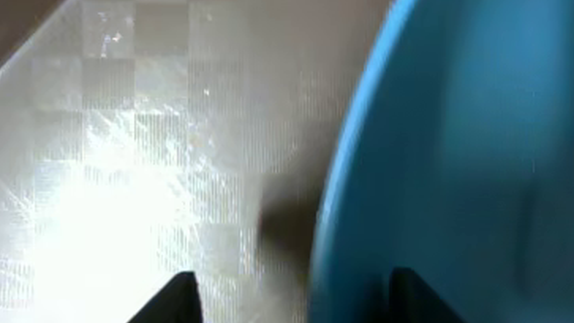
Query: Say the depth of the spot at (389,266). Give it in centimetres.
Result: Somewhere near 9.9 cm.
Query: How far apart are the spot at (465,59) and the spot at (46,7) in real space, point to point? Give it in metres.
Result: Estimated: 0.091 m.
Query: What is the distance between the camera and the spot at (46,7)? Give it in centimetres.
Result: Close to 11.3 cm.
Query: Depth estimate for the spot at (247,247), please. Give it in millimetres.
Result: Approximately 119 mm.
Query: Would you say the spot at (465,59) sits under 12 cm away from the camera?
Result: Yep
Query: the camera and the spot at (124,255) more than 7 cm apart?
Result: Yep
